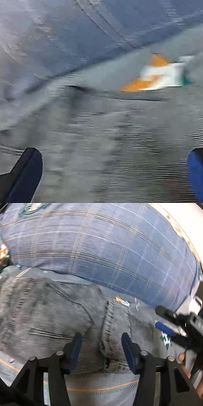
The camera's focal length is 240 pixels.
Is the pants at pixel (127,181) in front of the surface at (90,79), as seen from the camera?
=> Yes
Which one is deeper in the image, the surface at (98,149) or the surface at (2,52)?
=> The surface at (2,52)
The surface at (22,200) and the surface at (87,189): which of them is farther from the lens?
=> The surface at (87,189)
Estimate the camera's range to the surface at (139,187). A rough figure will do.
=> 197 mm
